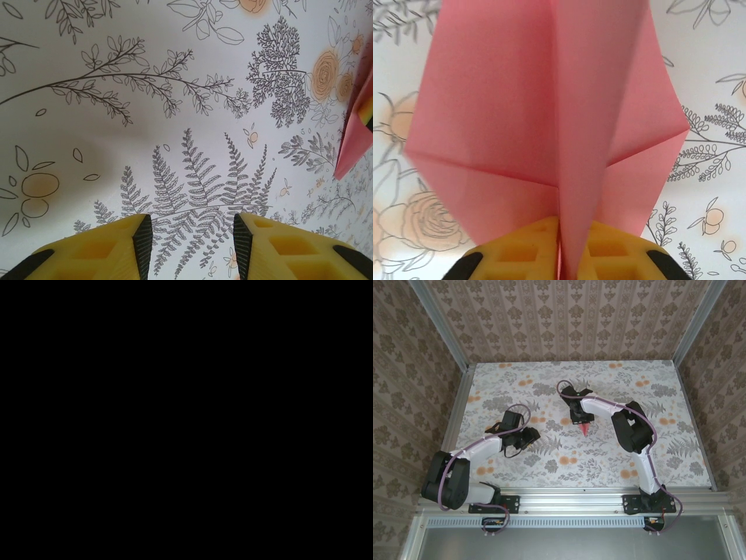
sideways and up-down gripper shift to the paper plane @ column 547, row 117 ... left: 0.6 centimetres, up: 4.4 centimetres
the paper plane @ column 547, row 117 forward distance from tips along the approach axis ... 0.8 centimetres
